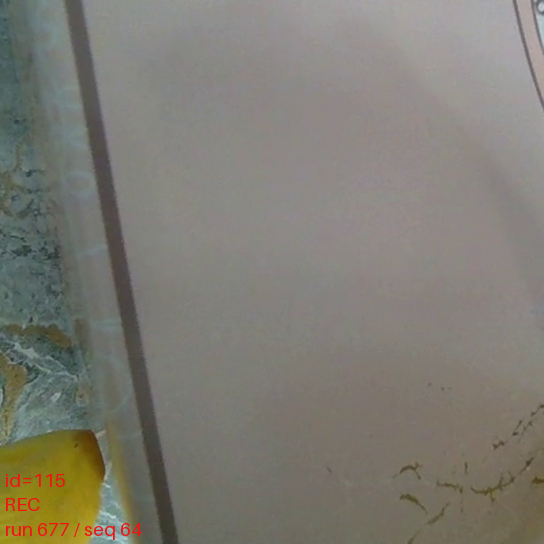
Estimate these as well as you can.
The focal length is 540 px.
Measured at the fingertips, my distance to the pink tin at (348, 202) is 48 mm.
